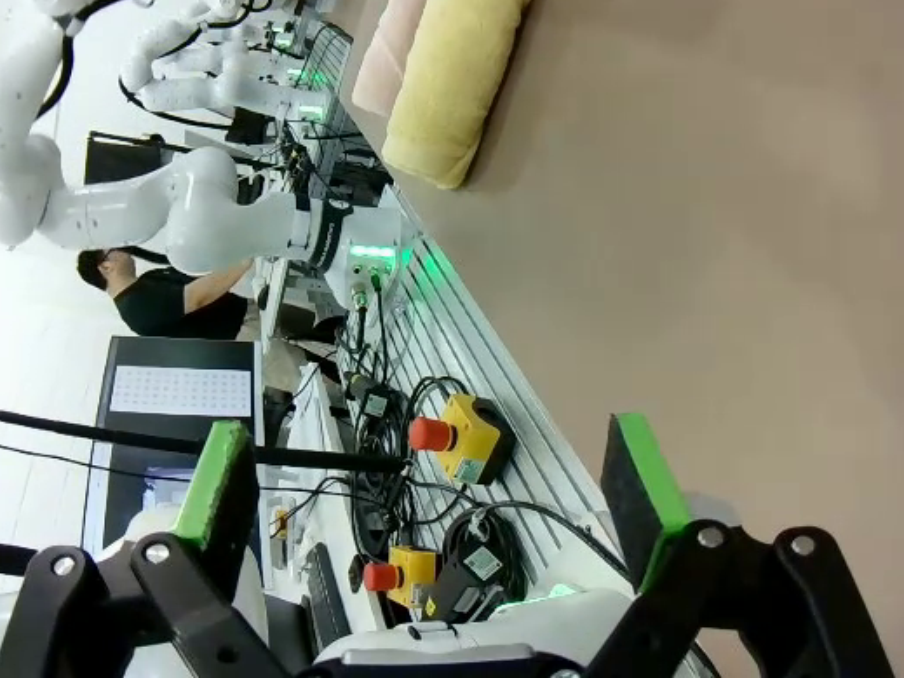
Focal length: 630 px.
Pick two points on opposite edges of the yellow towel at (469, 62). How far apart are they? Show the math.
Actual span ≈ 7.8 cm
Edges: (415, 43), (502, 74)
Span in pixels = √((502 − 415)² + (74 − 43)²) = 92 px
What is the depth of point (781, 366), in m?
0.235
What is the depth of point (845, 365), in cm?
20.6
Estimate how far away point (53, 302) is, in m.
3.965
